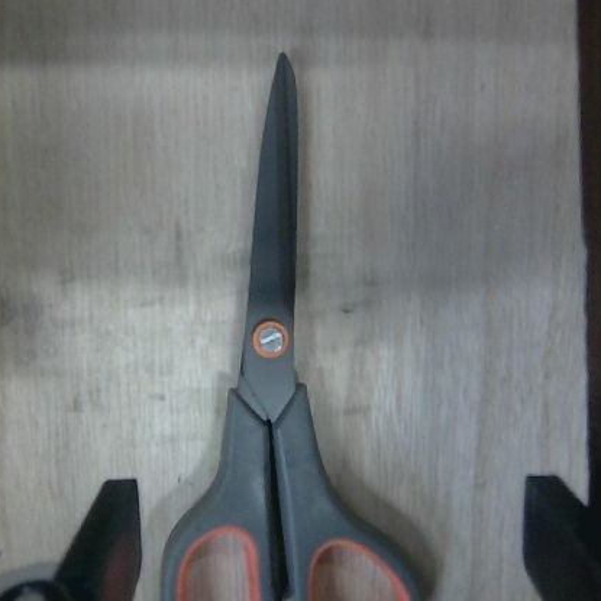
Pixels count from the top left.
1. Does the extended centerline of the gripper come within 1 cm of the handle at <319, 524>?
no
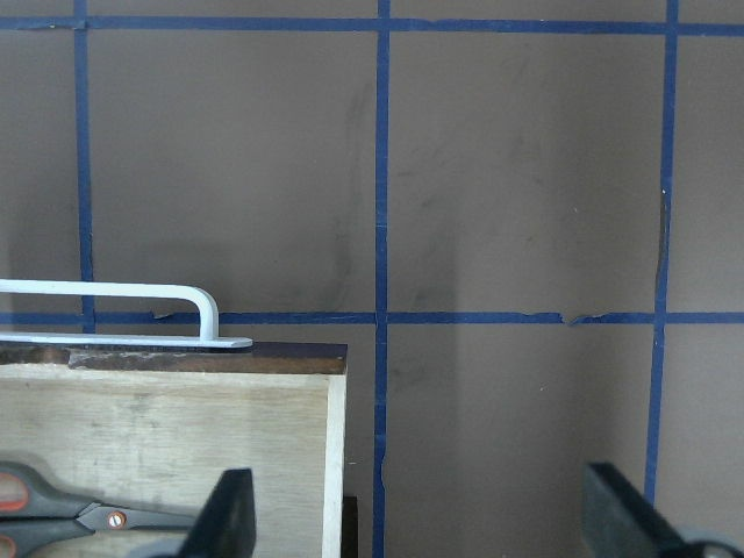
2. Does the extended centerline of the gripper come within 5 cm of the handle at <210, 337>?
no
